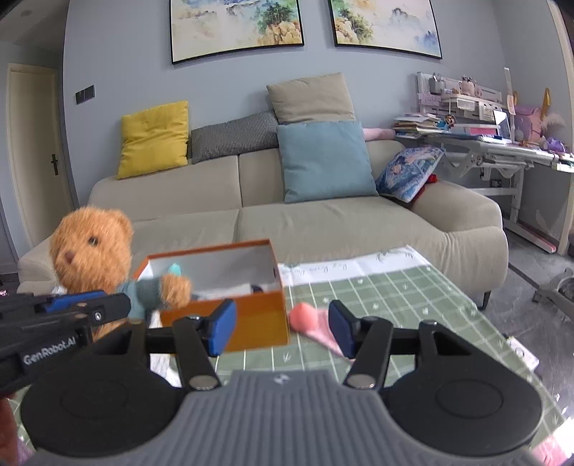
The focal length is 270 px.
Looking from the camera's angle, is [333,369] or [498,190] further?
[498,190]

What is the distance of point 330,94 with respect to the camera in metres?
1.287

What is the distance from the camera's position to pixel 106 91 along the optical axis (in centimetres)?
121.8

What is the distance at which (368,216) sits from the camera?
3.044 feet

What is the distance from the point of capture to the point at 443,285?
51.8 cm

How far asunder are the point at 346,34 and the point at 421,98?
602 millimetres

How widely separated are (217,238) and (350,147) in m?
0.762

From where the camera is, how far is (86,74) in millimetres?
1139

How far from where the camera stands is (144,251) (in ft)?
2.838

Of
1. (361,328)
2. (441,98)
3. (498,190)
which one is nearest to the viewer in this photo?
(361,328)

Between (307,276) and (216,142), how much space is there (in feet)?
3.220

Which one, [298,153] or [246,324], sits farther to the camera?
[298,153]

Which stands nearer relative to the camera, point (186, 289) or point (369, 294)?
point (186, 289)

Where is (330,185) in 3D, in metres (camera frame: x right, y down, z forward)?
(0.212, -0.250, 1.170)

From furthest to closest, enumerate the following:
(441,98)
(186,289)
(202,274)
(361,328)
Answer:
(441,98), (202,274), (186,289), (361,328)

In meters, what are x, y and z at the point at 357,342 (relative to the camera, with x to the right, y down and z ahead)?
(0.029, 0.040, 0.098)

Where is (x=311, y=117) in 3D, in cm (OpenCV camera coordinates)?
(14.7, -65.4, 129.6)

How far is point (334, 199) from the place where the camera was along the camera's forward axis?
1.152m

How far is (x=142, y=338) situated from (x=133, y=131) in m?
1.570

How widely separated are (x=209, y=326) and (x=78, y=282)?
0.718 feet

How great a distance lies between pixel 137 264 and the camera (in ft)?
2.549

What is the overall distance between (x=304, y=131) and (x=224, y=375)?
3.745 ft

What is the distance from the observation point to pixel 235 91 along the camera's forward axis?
1.321 meters
